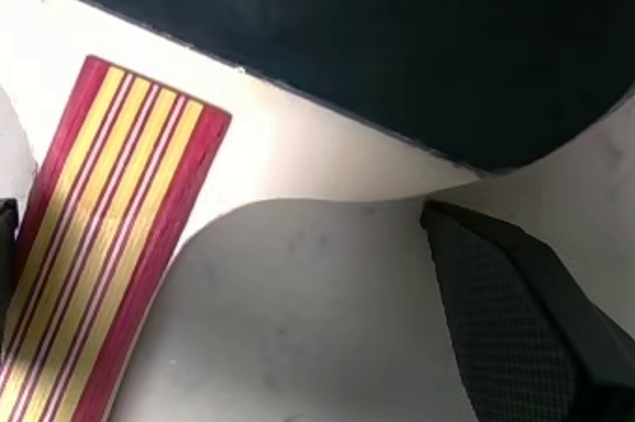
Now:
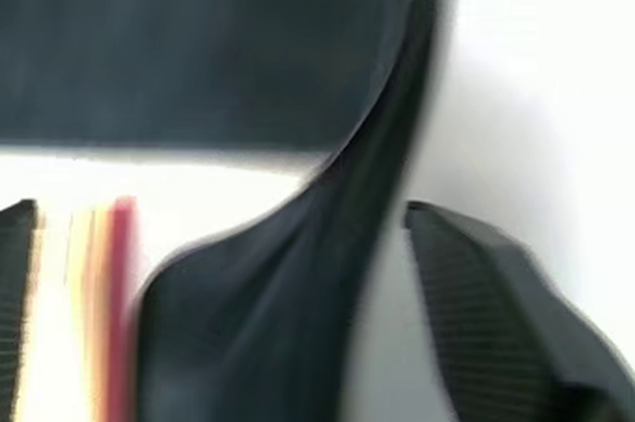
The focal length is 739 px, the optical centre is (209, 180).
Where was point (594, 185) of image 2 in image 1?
out of view
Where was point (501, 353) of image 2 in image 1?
on the gripper
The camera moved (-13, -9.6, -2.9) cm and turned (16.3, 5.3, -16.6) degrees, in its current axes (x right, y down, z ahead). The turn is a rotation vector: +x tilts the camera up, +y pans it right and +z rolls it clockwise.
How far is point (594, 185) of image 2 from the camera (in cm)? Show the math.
In image 1: out of view, so can't triangulate
Depth by eye: about 17.3 cm
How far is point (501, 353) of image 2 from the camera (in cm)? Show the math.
In image 1: it moves with the camera, so can't triangulate
Depth by eye: about 10.2 cm
